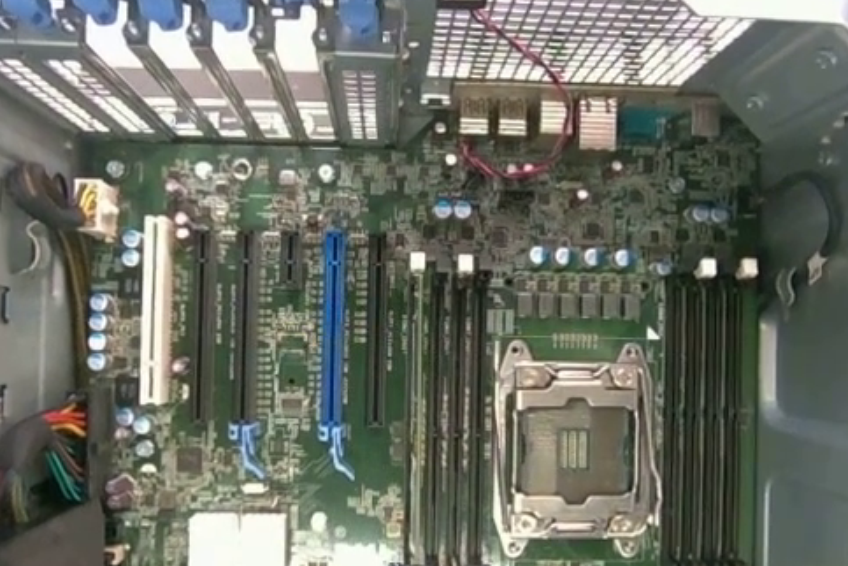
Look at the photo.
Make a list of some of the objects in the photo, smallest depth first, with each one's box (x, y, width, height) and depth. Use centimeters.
white PCI slot: [139, 216, 35, 190], 31.5 cm
black PCIe slot: [190, 229, 28, 195], 32.1 cm
black RAM slot: [279, 232, 25, 56], 32.4 cm
blue PCIe slot: [318, 230, 37, 250], 32.5 cm
black PCIe slot: [230, 230, 30, 194], 32.6 cm
black PCIe slot: [365, 234, 25, 193], 33.1 cm
black PCIe slot: [464, 272, 24, 292], 33.1 cm

